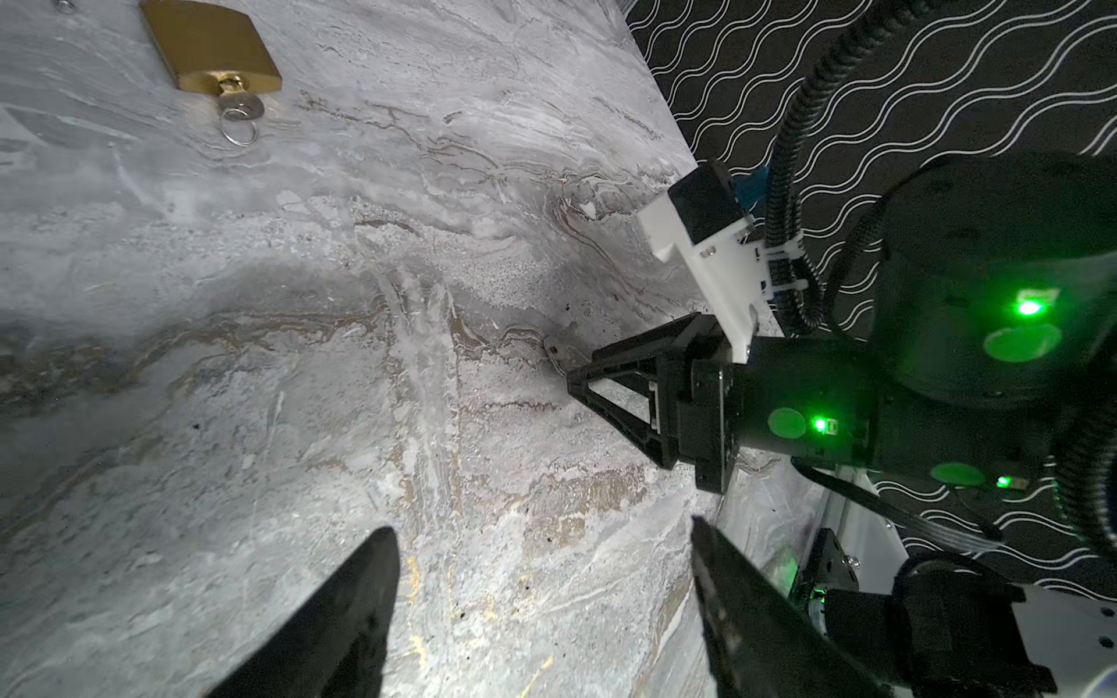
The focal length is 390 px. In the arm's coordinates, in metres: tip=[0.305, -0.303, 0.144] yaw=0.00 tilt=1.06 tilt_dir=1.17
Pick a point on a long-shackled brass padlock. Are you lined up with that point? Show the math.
Long-shackled brass padlock: pixel (219, 61)
Where the gripper would land if lowered straight down: (387, 547)
Offset right in the picture ≈ -0.129 m
Offset up in the picture ≈ 0.214 m
Picture right, in the arm's axes = (cos(yaw), sin(yaw)) = (cos(0.00), sin(0.00)) = (1.000, 0.000)
Picture up, in the arm's axes = (-sin(yaw), cos(yaw)) = (0.000, 1.000)
Move = offset right × picture right + offset up × picture up = -0.129 × (1.000, 0.000) + 0.214 × (0.000, 1.000) = (-0.129, 0.214) m
Target = tip + move = (0.305, -0.303) + (-0.129, 0.214) = (0.176, -0.089) m
Distance to move = √((-0.129)² + 0.214²) = 0.250 m
Lined up (within 0.02 m)? 0.250 ≥ 0.02, so no
